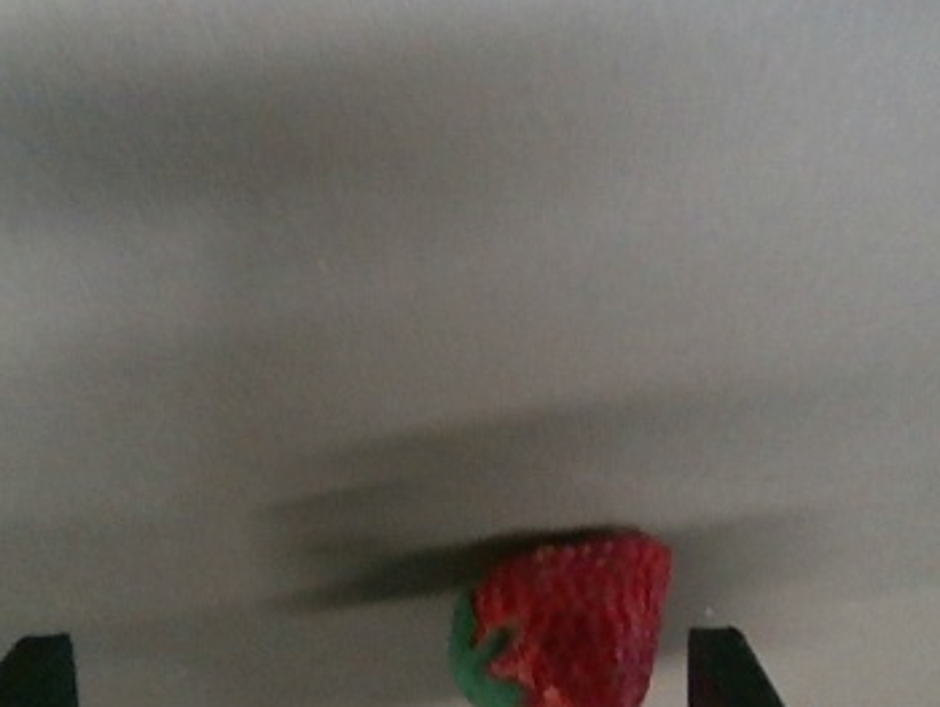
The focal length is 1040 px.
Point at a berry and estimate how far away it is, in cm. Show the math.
Pixel: (568, 641)
Edges: (449, 639), (659, 639)
Span in pixels = 659 - 449 = 210 px
Real span ≈ 3.3 cm
Depth = focal length · real span / span in pixels = 1040 · 3.3 / 210 = 16.3 cm
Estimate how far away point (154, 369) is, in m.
0.166
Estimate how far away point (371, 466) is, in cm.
17.2
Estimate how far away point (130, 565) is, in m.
0.176
